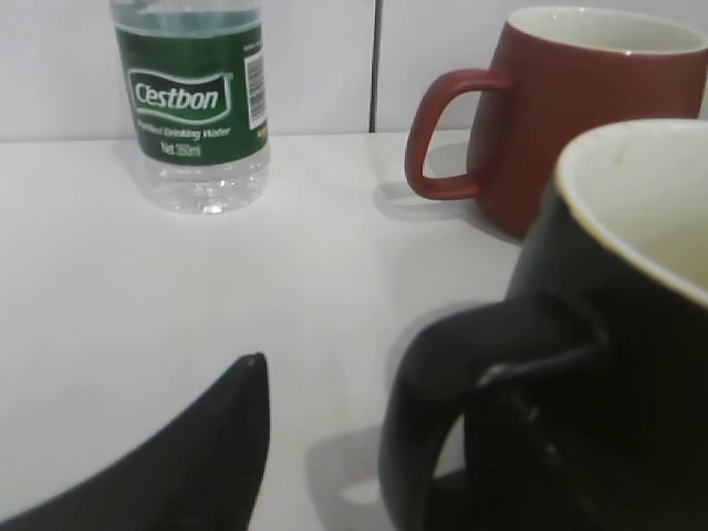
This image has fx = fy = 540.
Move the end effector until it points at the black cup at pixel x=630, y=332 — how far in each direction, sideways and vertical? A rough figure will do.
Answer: Before approaching the black cup at pixel x=630, y=332, the arm must first move 4 centimetres to the right and 3 centimetres up.
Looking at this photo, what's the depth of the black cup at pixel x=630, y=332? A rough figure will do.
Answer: The black cup at pixel x=630, y=332 has a depth from the camera of 8 centimetres.
